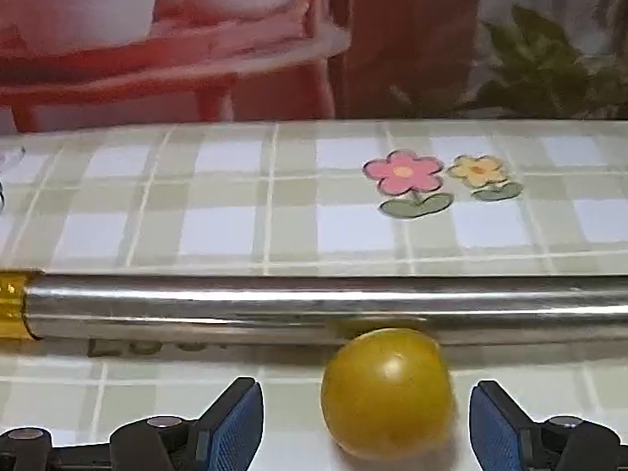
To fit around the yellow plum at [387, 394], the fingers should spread 4.2 cm.
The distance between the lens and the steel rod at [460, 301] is 22.9 cm.
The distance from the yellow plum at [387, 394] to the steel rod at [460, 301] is 5.6 cm.
